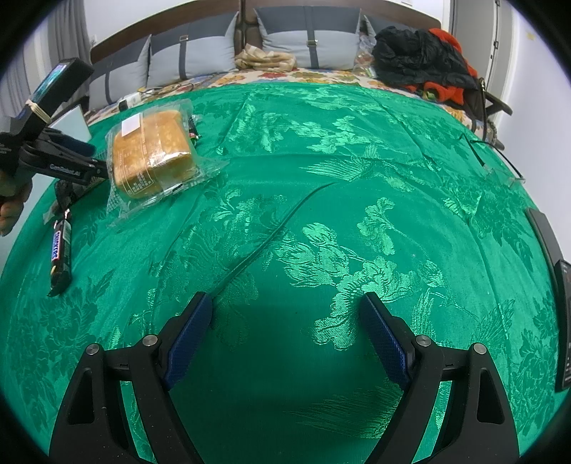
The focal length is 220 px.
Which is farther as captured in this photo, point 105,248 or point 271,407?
point 105,248

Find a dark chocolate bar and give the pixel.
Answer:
(60,250)

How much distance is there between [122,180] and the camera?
0.125m

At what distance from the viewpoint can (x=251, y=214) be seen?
0.151 meters

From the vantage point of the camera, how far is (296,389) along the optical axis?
0.086m

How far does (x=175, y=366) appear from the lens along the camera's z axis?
0.199ft

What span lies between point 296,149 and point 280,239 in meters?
0.110

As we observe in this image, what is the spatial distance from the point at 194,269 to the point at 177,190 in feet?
0.243

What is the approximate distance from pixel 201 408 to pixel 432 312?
0.449 feet

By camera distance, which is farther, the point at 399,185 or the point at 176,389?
the point at 399,185

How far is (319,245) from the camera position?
0.135 m

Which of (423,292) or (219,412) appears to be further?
(423,292)

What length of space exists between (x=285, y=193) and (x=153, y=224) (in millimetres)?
106

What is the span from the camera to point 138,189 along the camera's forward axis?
13.5cm

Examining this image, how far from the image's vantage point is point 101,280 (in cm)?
11.9

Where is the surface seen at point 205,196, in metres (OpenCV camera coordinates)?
(-0.061, -0.032, 0.165)

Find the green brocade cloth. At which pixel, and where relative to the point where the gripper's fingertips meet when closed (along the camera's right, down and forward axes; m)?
(321, 232), offset (0.024, -0.039, 0.011)

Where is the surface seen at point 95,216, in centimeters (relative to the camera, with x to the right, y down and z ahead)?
(-18.7, -2.0, 16.1)

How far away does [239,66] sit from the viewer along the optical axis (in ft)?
2.838
